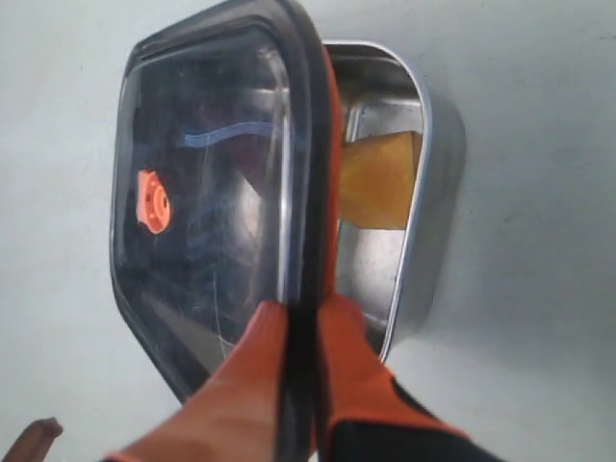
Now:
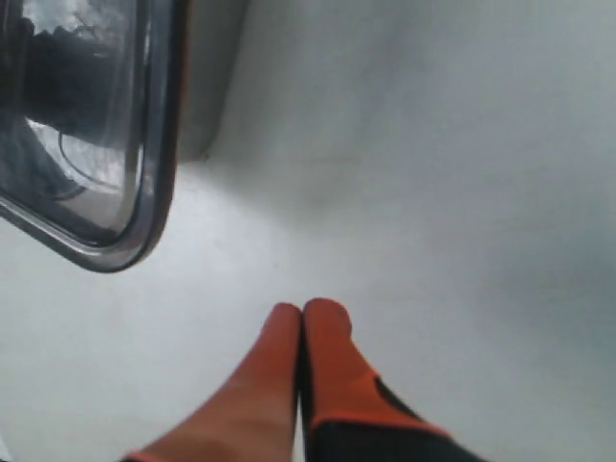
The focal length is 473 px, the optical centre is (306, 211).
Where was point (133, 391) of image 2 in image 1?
out of view
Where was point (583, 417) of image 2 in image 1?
out of view
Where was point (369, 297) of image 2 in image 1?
out of view
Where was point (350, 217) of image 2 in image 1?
out of view
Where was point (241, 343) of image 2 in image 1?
out of view
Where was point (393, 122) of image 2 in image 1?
[571, 403]
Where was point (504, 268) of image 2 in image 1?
out of view
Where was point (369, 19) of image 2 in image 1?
[552, 314]
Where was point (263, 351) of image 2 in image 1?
on the gripper
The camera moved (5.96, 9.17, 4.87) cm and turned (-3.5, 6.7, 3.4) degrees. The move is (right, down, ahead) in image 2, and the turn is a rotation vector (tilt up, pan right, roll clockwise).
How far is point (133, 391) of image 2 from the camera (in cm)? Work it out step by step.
In image 1: out of view, so can't triangulate
Estimated depth ≈ 27.2 cm
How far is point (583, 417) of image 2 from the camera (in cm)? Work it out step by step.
In image 1: out of view, so can't triangulate
Estimated depth ≈ 14.3 cm
